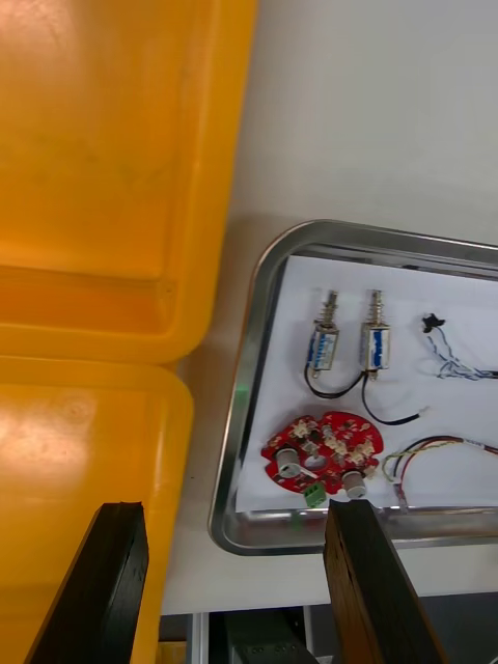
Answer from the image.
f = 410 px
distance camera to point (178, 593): 36.0 cm
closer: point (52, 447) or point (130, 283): point (130, 283)
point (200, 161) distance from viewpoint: 15.9 cm
